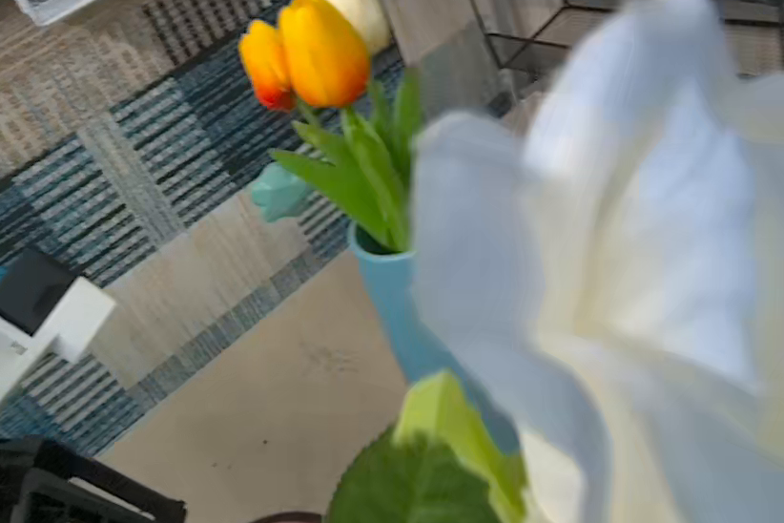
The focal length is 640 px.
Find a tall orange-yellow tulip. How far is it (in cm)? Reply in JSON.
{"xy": [328, 55], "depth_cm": 26.4}
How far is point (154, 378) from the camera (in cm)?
73.3
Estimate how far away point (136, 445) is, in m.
0.634
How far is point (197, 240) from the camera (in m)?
0.716
